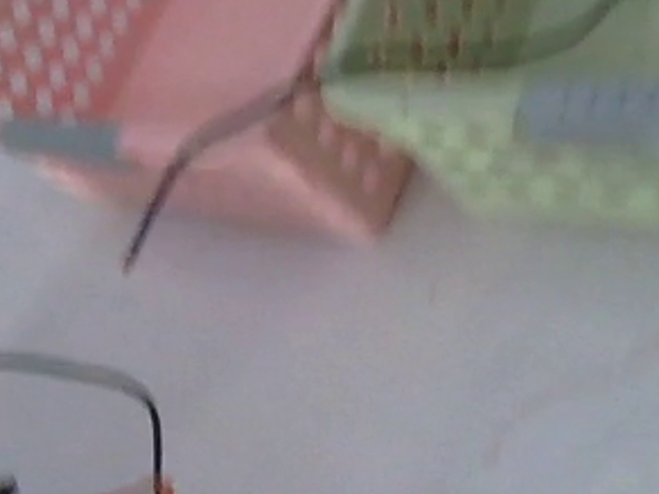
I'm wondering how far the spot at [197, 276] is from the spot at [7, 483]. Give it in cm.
~12.1 centimeters
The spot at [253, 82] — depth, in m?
Looks like 0.398 meters.
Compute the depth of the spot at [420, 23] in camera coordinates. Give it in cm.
The spot at [420, 23] sits about 27.8 centimeters away.
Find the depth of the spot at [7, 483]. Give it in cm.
I'd say 36.9 centimeters.
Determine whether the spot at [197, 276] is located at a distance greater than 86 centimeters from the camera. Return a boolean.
False
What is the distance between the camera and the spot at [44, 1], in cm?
41.6 centimeters, roughly.
